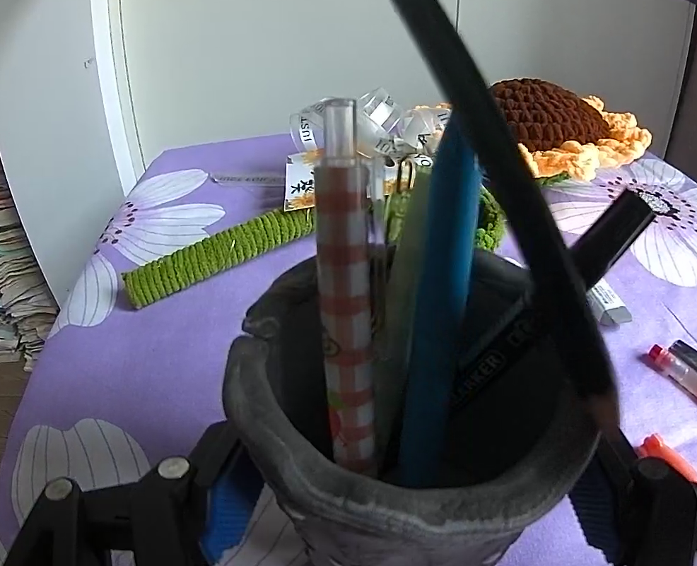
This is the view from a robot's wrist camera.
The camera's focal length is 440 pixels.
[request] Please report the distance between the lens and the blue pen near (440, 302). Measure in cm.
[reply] approximately 7.9cm
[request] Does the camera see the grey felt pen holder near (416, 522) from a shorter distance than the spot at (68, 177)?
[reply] yes
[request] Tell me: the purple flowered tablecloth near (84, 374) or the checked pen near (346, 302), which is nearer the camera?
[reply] the checked pen
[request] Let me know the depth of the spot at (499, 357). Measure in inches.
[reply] approximately 3.3in
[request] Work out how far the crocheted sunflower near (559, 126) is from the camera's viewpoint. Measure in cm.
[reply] approximately 28.1cm
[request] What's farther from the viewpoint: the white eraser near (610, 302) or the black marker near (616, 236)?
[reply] the white eraser
